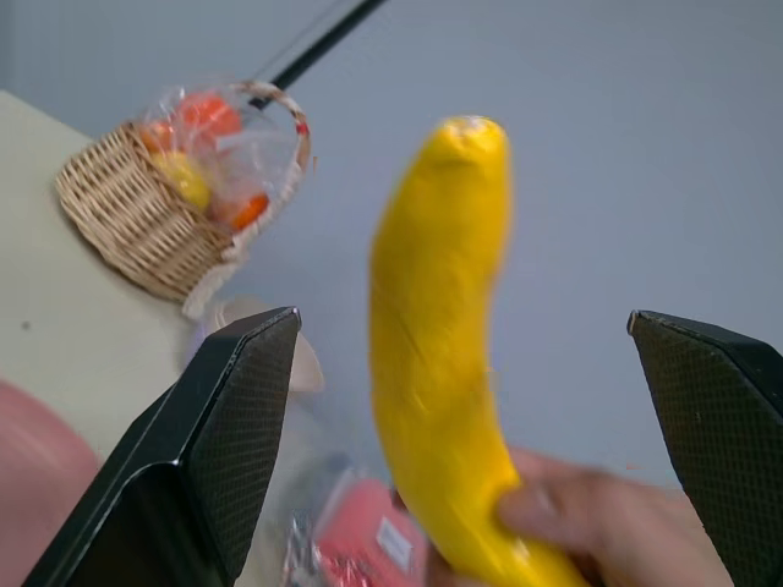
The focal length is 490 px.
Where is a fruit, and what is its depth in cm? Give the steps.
Location: (175, 164)
Edges: (166, 153), (209, 203)
Apparent span = sqrt((209 - 166)**2 + (203 - 153)**2) = 66 px
Actual span ~ 6.9 cm
Depth = focal length * actual span / apparent span = 490 * 6.9 / 66 = 51.2 cm
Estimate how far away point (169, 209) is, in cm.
49.8
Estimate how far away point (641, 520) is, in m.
0.132
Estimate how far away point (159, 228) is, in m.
0.498
